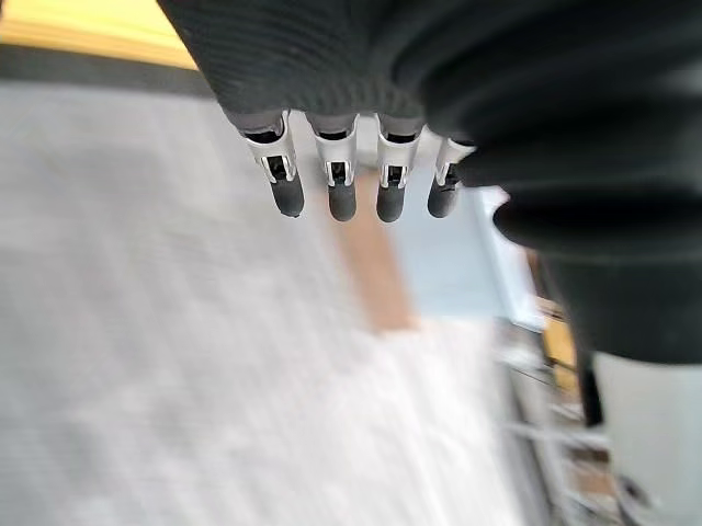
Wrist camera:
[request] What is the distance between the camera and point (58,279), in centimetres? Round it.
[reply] 50
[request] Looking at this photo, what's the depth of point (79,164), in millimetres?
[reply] 551
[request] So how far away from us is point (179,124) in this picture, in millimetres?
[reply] 730
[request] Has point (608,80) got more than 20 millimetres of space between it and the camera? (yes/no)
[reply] yes
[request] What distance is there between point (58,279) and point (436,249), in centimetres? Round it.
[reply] 72
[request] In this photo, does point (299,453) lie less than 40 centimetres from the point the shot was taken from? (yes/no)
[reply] no
